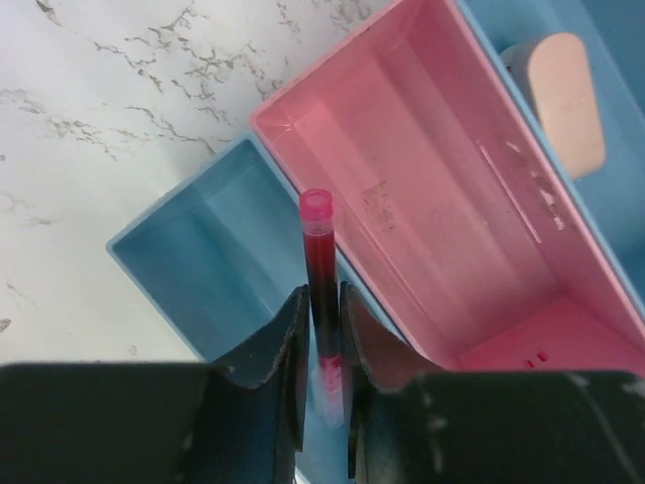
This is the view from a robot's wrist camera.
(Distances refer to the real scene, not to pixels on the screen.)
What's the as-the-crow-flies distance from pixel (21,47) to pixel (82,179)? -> It comes to 2.8 in.
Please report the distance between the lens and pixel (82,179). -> Somewhere near 8.6 in.
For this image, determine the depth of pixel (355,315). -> Roughly 4.3 in from the viewpoint.
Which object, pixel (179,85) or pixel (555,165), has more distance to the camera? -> That's pixel (179,85).
